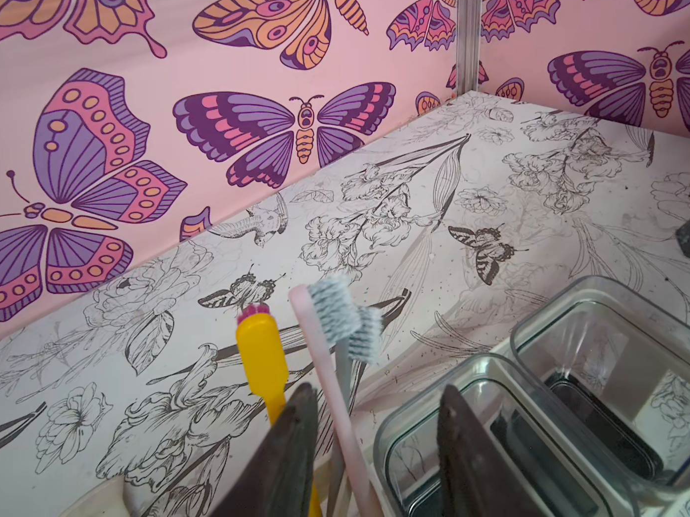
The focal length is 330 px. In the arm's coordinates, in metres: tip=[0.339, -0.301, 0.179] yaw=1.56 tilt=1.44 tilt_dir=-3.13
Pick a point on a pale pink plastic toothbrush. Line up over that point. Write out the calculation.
Pale pink plastic toothbrush: pixel (320, 360)
Spot straight below the gripper: (400, 488)
Gap right in the picture ≈ -0.017 m
Gap up in the picture ≈ 0.011 m
Picture right, in the arm's axes = (cos(yaw), sin(yaw)) = (cos(1.56), sin(1.56)) = (0.011, 1.000)
Picture up, in the arm's axes = (-sin(yaw), cos(yaw)) = (-1.000, 0.011)
Move = gap right × picture right + gap up × picture up = -0.017 × (0.011, 1.000) + 0.011 × (-1.000, 0.011) = (-0.011, -0.017) m
Target = tip + move = (0.339, -0.301) + (-0.011, -0.017) = (0.328, -0.318) m
Length of the move = √((-0.011)² + (-0.017)²) = 0.02025 m
Already lined up (within 0.02 m)? 0.02025 ≥ 0.02, so no
